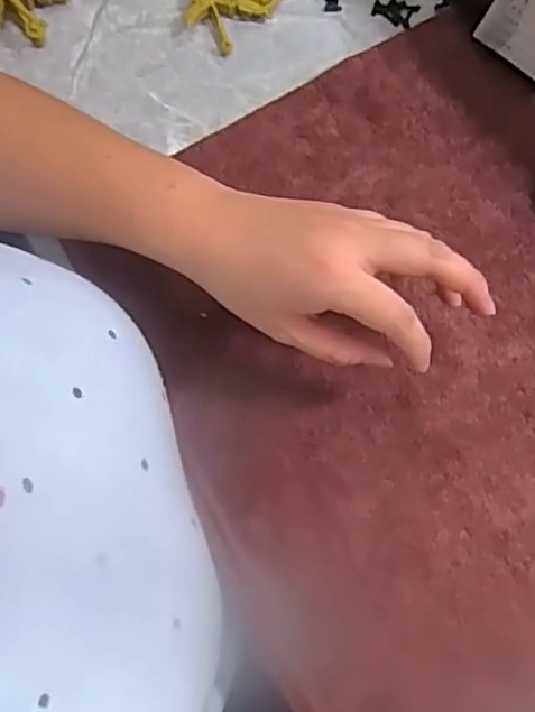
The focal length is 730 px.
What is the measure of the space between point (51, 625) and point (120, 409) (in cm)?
9.7

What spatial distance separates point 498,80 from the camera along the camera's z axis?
477 millimetres

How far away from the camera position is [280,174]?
463 millimetres

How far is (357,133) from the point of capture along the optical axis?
18.46 inches

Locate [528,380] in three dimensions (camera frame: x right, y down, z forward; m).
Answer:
(0.151, 0.013, 0.430)

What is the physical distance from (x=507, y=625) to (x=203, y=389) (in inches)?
8.11

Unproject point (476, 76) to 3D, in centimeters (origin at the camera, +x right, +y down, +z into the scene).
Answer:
(13.9, -18.6, 47.6)

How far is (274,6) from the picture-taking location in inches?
19.57

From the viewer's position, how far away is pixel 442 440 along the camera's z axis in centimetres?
42.4

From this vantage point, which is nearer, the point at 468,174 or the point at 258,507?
the point at 258,507

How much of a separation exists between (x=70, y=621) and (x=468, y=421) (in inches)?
9.88

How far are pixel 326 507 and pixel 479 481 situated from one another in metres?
0.086

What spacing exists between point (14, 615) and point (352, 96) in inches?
14.54

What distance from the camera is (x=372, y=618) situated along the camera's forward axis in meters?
0.402

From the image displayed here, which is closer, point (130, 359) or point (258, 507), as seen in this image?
point (130, 359)

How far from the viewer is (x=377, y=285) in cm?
34.1

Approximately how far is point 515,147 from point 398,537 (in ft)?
0.835

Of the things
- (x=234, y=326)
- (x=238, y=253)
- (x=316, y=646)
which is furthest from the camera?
(x=234, y=326)

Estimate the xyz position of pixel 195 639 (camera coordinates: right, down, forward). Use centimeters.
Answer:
(-3.1, 12.1, 32.5)

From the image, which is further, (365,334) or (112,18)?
(112,18)

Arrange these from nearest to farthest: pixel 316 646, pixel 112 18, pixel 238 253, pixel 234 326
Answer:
pixel 238 253, pixel 316 646, pixel 234 326, pixel 112 18

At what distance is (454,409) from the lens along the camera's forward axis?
0.428m

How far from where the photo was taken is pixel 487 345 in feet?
1.435
